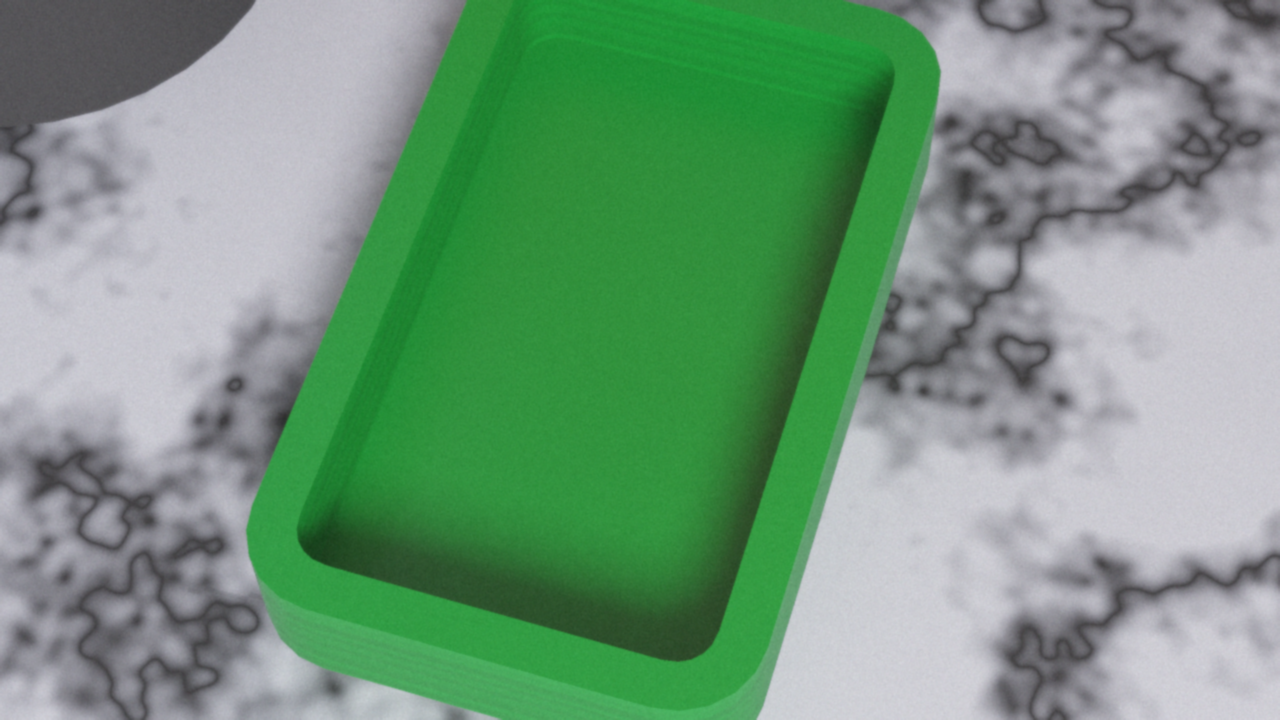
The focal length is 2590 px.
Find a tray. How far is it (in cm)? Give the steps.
Pixel: (600, 357)
Endpoints: (355, 263), (851, 415)
Apparent size = √((851 - 355)² + (415 - 263)²) = 519 px
True size ≈ 7.5 cm
Distance = focal length × true size / apparent size = 2590 × 7.5 / 519 = 37.4 cm
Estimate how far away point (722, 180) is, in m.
0.40
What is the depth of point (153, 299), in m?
0.40
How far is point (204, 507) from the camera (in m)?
0.38
